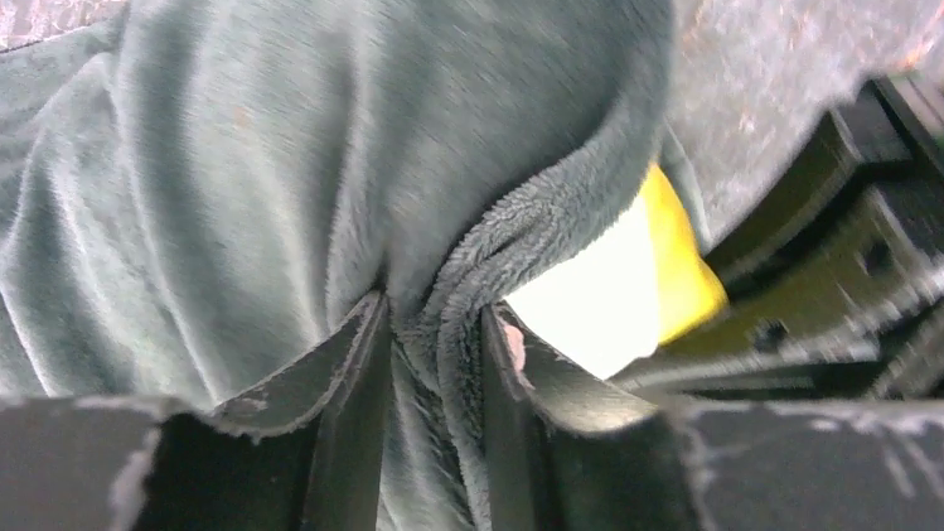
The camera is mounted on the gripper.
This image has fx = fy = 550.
Query: Moving left or right — which one takes the gripper away from the pillowcase at <276, 153>?
[A] left
[B] right
Result: [B] right
Query: So in this frame, is the gripper off to the right or the left of the pillow at <584, 291>?
[A] right
[B] left
Result: [B] left
Query: If the camera-carrying gripper advances 10 mm, do the fingertips travel past the point even with the pillowcase at <276, 153>?
[A] Yes
[B] No
Result: [B] No
Query: in the photo, does the pillow at <584, 291> have to go down or up to get to the pillowcase at <276, 153>?
[A] down
[B] up
Result: [B] up
